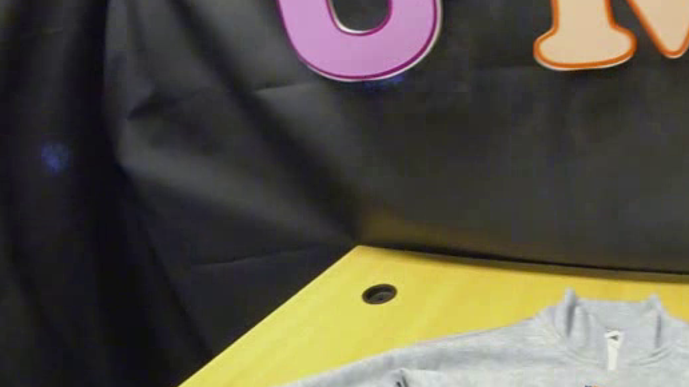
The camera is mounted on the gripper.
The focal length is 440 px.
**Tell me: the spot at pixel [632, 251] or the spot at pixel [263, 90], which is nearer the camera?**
the spot at pixel [632, 251]

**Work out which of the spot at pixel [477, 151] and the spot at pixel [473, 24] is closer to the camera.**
the spot at pixel [473, 24]

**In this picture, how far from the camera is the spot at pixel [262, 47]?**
64.7 centimeters

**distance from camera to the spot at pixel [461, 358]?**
45.5 centimeters

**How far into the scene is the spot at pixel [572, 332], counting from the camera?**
44.2 centimeters

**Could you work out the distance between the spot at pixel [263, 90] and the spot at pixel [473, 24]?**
35.2 centimeters

